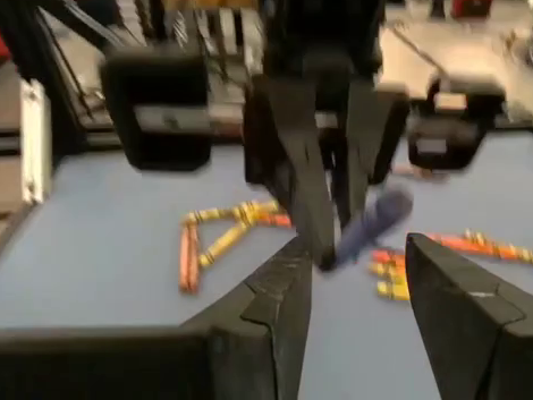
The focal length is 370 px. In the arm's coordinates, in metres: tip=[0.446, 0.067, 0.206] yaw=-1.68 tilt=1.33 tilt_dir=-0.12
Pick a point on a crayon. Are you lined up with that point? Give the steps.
Crayon: at (371, 223)
Going straight down, the gripper lands at: (355, 256)
Offset right in the picture ≈ 0.004 m
Offset up in the picture ≈ 0.000 m
Picture right, in the arm's axes = (cos(yaw), sin(yaw)) = (cos(-1.68), sin(-1.68)) = (-0.109, -0.994)
Picture up, in the arm's axes = (-sin(yaw), cos(yaw)) = (0.994, -0.109)
Move = offset right * picture right + offset up * picture up = 0.004 * (-0.109, -0.994) + 0.000 * (0.994, -0.109) = (0.000, -0.004) m
Target = tip + move = (0.446, 0.067) + (0.000, -0.004) = (0.446, 0.063) m
Length of the move = sqrt(0.000^2 + (-0.004)^2) = 0.004 m
Lined up (within 0.02 m)? 0.004 < 0.02, so yes
